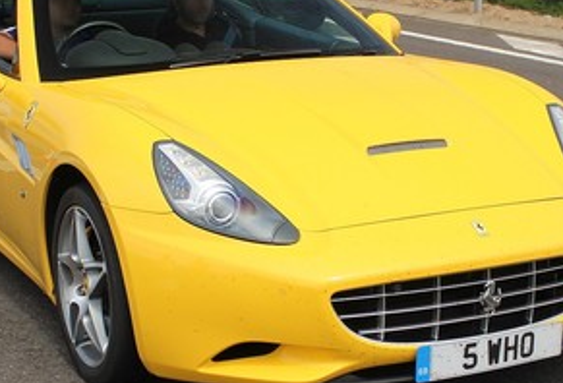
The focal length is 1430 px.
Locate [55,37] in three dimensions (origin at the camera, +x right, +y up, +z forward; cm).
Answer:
(-89, 60, 559)

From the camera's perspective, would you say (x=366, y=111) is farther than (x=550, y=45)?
No

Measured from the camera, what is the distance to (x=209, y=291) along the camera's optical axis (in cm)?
426

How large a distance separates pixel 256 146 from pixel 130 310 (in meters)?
0.66

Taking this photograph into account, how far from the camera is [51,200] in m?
5.03

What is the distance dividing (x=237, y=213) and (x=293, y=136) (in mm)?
449

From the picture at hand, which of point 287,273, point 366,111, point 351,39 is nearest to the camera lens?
point 287,273

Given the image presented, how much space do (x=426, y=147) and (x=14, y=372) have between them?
1.59 metres

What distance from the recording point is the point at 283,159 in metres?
4.54

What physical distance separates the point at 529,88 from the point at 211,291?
1.82 metres

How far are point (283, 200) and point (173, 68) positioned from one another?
130 cm

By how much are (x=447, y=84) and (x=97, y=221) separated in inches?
60.1

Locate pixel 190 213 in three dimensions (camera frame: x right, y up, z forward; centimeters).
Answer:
(-28, -7, 436)

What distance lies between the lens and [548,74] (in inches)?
459

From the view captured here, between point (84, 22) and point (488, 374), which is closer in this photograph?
point (488, 374)

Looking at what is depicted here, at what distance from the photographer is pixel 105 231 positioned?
4.56 m

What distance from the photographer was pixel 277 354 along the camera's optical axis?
427cm

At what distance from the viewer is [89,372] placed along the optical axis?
4704 mm

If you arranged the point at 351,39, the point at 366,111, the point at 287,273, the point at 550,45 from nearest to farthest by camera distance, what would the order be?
the point at 287,273
the point at 366,111
the point at 351,39
the point at 550,45

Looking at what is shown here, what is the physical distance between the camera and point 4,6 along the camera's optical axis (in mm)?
6265

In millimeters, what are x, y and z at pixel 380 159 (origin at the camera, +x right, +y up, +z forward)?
(318, 103, 4592)

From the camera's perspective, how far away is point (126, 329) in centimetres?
449

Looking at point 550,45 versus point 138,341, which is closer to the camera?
point 138,341
